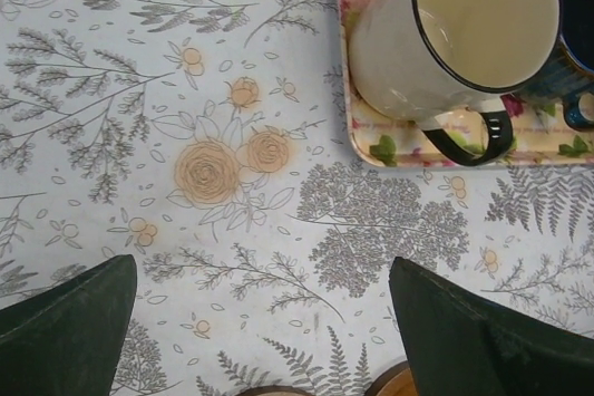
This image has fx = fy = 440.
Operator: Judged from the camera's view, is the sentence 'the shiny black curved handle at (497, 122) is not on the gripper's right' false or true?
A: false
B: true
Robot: A
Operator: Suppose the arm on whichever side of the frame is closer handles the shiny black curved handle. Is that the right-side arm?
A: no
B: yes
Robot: B
